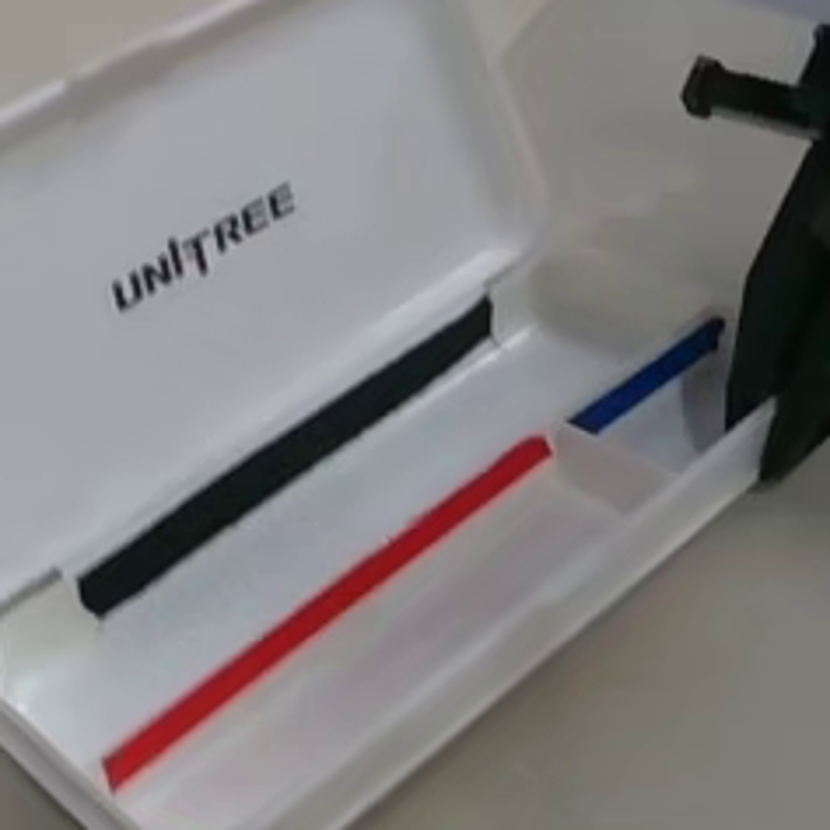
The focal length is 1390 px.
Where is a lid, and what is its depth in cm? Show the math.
Pixel: (19, 337)
Opposite edges: (55, 85), (248, 451)
Apparent span = sqrt((248 - 55)**2 + (451 - 85)**2) = 414 px
Physical span ~ 9.1 cm
Depth = focal length * physical span / apparent span = 1390 * 9.1 / 414 = 30.6 cm
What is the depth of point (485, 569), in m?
0.305
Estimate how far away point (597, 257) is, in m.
0.373
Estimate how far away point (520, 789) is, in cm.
26.2
